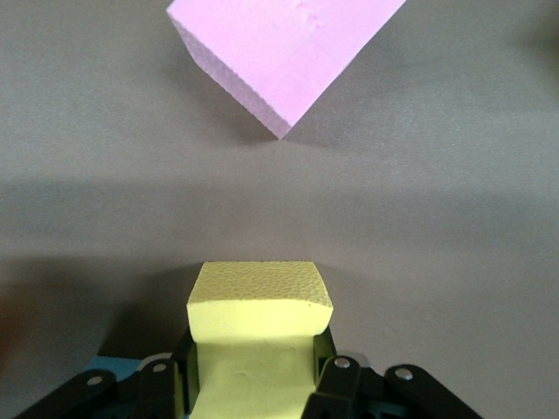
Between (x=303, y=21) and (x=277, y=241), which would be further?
(x=277, y=241)

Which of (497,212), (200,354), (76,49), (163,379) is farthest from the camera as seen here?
(497,212)

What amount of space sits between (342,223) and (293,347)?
0.265ft

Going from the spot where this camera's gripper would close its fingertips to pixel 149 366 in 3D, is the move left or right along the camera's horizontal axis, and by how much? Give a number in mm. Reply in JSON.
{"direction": "left", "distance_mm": 34}

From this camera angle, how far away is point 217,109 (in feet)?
0.585

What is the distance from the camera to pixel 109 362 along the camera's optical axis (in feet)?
0.622

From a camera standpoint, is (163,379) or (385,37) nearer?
(163,379)

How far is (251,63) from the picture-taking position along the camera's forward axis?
0.395 ft

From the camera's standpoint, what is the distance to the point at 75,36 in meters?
0.170

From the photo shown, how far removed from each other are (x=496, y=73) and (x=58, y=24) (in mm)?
233

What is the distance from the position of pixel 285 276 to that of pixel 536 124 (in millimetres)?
167

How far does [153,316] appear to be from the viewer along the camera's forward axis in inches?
7.54

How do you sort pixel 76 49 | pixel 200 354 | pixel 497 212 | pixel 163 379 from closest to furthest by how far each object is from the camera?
pixel 163 379 → pixel 200 354 → pixel 76 49 → pixel 497 212

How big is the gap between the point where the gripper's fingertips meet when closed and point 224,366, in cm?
3.5

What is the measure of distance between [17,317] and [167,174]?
117mm

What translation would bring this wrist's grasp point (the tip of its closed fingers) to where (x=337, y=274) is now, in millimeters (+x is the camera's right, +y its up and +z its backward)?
(43, 23, -30)

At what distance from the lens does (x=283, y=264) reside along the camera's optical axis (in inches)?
7.23

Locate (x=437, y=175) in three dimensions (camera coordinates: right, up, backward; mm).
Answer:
(88, 20, -191)

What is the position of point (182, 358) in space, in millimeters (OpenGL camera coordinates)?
(-36, -53, -122)

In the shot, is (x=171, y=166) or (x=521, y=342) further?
(x=521, y=342)

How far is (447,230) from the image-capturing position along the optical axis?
0.640 ft

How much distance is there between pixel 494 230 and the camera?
7.76 inches

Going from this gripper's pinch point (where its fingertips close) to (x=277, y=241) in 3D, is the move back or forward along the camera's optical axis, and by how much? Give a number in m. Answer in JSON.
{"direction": "forward", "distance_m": 0.026}

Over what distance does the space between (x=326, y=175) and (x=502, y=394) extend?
0.591ft

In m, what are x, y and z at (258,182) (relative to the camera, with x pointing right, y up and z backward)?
(-0.012, 0.016, -0.185)

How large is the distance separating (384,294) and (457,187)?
0.075 metres

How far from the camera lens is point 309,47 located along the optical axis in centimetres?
12.1
